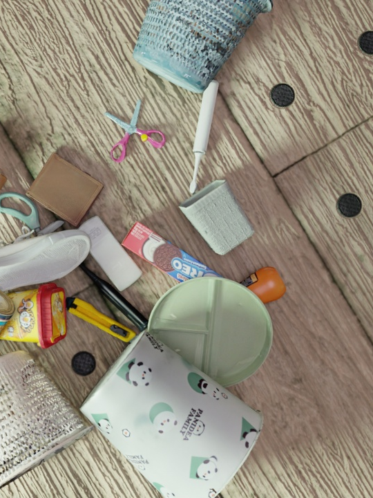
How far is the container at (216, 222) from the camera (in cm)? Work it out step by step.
Edges: (199, 190), (238, 245)
True size: about 12.6 cm
Size in pixels = sqrt((238 - 199)^2 + (245 - 190)^2) = 67 px
Focal length: about 630 px
Depth = focal length * true size / size in pixels = 630 * 12.6 / 67 = 118.5 cm
